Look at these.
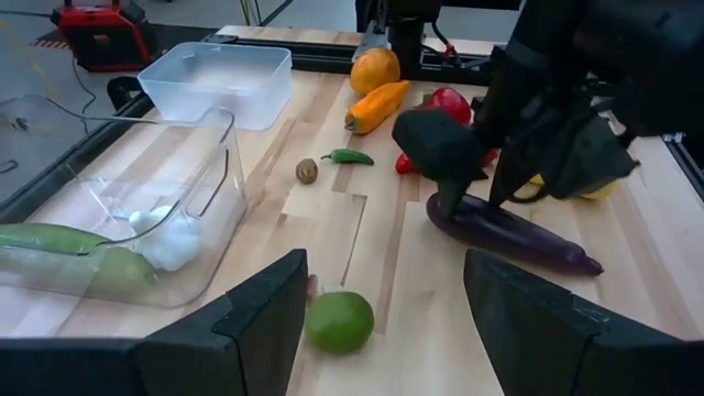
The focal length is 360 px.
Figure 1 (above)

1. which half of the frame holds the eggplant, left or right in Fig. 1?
right
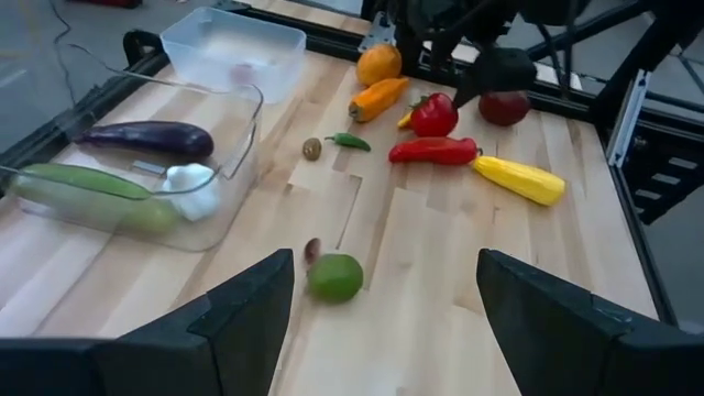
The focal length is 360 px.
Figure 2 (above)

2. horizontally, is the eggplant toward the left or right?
left
